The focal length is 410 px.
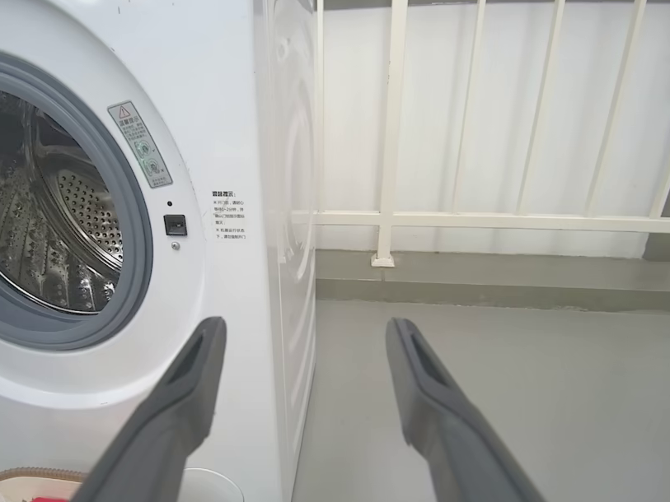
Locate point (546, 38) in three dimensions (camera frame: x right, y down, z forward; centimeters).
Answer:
(59.0, -59.6, 125.9)

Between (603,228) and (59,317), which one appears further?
(603,228)

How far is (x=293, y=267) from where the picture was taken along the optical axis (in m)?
0.546

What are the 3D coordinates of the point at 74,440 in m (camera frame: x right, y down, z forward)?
(-0.367, 0.266, 0.507)

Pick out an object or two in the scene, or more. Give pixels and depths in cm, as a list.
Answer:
- white railing [549,216]: 135.3 cm

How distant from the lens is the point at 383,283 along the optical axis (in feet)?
4.203

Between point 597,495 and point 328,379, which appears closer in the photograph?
point 597,495

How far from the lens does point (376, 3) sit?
1.237 meters

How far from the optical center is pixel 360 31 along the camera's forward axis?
4.141 feet

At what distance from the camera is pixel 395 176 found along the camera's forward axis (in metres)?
1.295

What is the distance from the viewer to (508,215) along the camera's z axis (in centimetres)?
136.5

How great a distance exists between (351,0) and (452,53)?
13.11 inches

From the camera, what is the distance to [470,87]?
1281mm

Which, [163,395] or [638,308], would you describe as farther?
[638,308]

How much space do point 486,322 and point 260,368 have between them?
0.891 meters

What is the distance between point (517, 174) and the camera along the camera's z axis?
54.32 inches

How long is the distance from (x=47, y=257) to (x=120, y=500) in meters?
0.863

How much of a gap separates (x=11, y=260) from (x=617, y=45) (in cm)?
157.4
